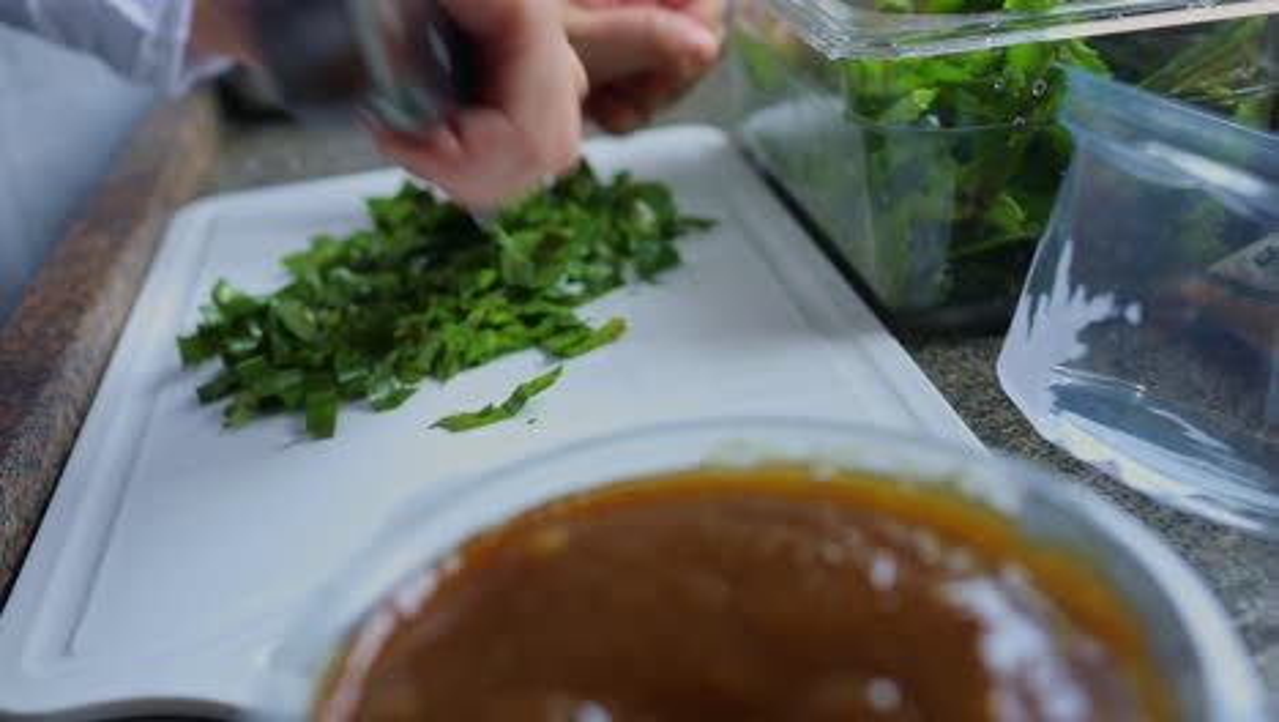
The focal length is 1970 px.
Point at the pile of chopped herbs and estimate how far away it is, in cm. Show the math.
Location: (435, 302)
Endpoints: (184, 362), (703, 220)
Apparent size = sqrt((703 - 184)**2 + (362 - 220)**2) = 538 px
Real size ~ 23.0 cm
Distance from the camera = focal length * real size / apparent size = 1970 * 23.0 / 538 = 84.2 cm
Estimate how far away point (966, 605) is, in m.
0.547
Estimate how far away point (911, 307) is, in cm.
79.6
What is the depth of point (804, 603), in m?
0.547
